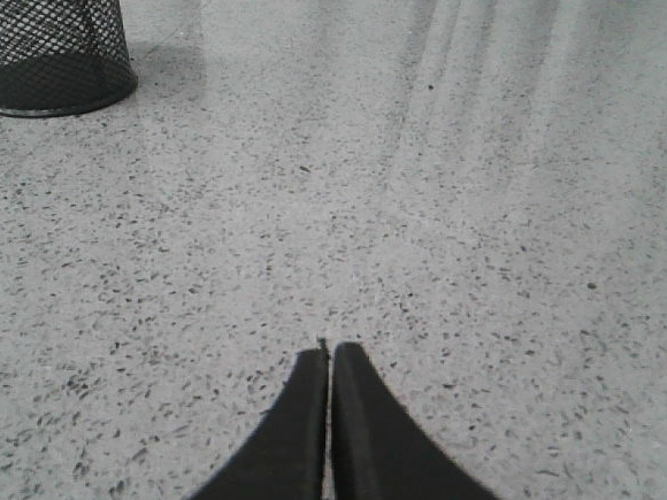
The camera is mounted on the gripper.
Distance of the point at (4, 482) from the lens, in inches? It's 5.4 inches away.
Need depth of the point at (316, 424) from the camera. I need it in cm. Depth: 8.4 centimeters.
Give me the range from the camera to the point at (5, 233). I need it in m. That's 0.213 meters.
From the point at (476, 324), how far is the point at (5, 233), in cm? They're about 17.5 centimeters apart.
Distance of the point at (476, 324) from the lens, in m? Estimated at 0.186 meters.
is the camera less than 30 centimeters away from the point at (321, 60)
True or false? false
